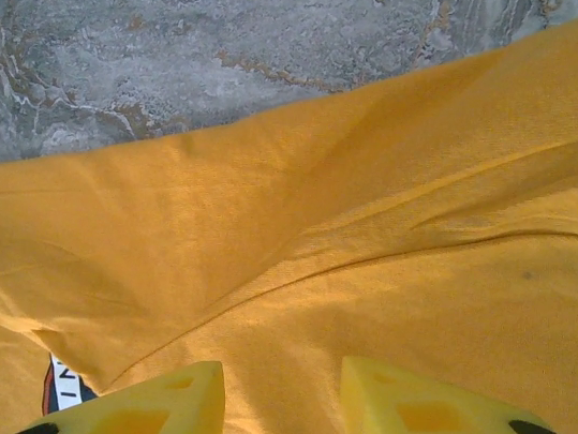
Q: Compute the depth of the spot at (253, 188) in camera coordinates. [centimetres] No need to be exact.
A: 15 centimetres
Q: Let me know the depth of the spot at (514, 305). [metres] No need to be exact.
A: 0.12 metres
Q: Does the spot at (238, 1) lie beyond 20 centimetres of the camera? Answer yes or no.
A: no
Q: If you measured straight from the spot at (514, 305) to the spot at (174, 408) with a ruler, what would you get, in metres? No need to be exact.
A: 0.10 metres
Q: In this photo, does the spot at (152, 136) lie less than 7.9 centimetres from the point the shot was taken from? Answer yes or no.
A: no
